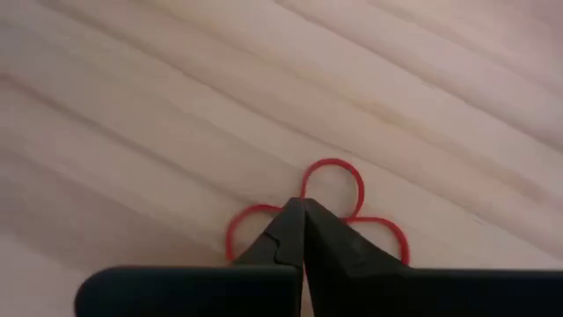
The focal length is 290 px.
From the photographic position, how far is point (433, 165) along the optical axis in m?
0.128

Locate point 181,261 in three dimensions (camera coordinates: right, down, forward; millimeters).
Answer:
(-38, 39, 109)

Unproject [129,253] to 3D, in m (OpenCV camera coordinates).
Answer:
(-0.057, 0.035, 0.108)

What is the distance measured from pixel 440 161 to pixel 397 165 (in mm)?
21

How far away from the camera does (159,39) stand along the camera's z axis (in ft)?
0.419

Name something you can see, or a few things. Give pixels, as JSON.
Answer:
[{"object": "red rubber band", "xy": [332, 184]}]

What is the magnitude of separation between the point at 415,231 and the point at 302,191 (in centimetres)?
5.2

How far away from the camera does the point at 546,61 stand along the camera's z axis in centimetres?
14.7

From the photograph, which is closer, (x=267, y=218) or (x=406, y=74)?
(x=267, y=218)

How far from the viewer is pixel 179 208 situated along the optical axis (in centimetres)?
11.3

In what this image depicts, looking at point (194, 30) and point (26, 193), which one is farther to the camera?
point (194, 30)

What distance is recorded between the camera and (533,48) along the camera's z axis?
0.148 m

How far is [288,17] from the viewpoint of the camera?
0.450 feet

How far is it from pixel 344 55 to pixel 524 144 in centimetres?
9.7

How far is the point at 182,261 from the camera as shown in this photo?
4.31 inches

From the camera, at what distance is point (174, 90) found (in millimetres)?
123

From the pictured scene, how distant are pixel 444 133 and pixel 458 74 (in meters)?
0.033
